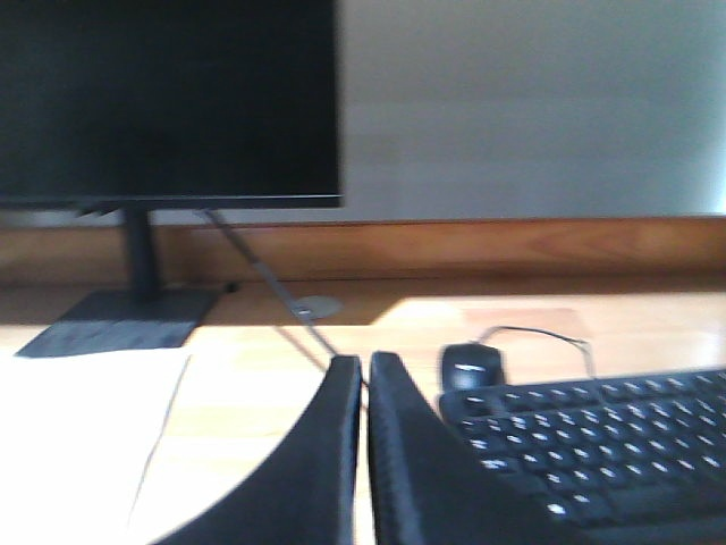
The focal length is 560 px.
Is the surface at (428, 68) more remote from the camera than the surface at (254, 426)? (Y/N)

Y

What's the distance from my viewpoint to the surface at (682, 285)? A rough figure will do.

72 centimeters

ok so the surface at (660, 417) and the surface at (389, 144), which one is further away from the camera in this shot

The surface at (389, 144)

